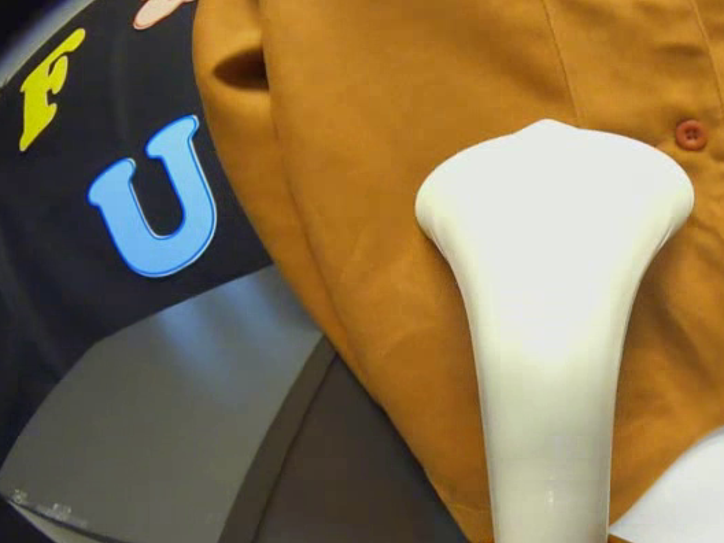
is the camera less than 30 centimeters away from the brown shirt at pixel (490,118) Yes.
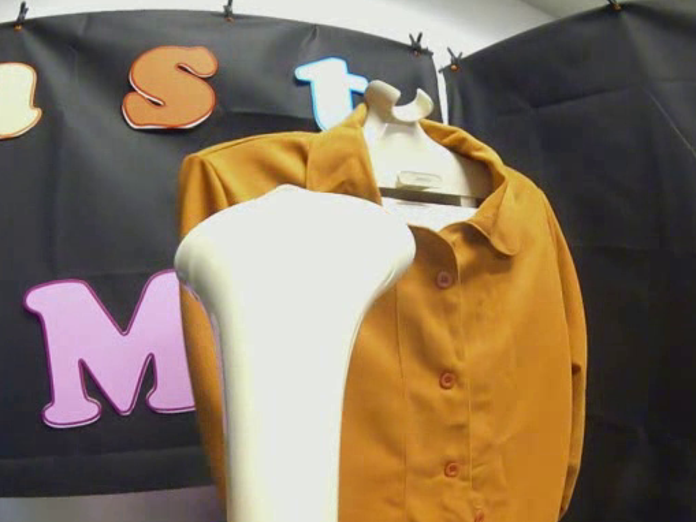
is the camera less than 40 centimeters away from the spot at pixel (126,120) No.
